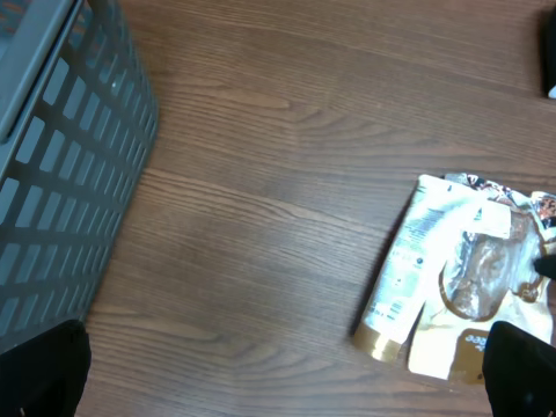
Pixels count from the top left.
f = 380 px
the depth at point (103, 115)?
about 11.6 in
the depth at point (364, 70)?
about 18.5 in
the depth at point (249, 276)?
about 17.0 in
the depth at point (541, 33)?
about 18.8 in
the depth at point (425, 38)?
about 18.7 in
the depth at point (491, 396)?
about 3.3 in
